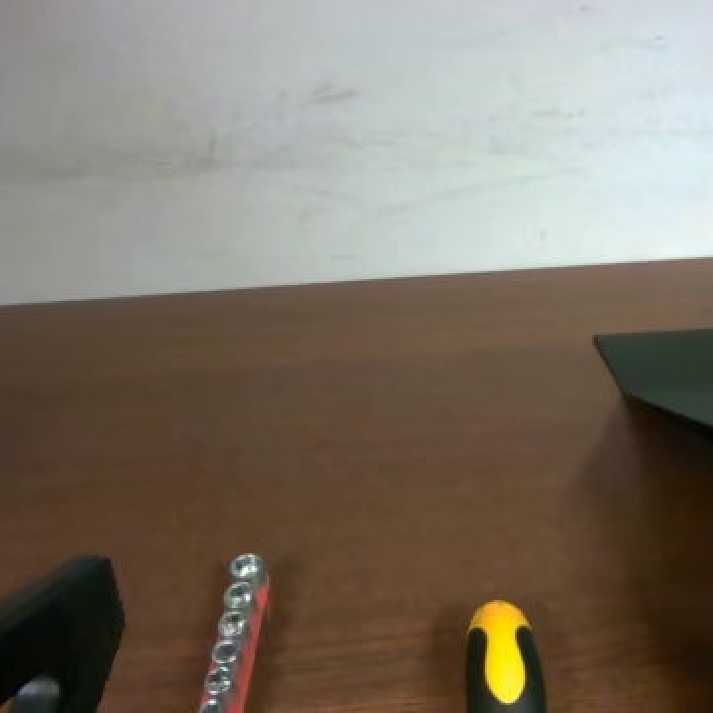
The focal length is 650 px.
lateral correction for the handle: Right
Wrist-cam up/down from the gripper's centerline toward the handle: Down
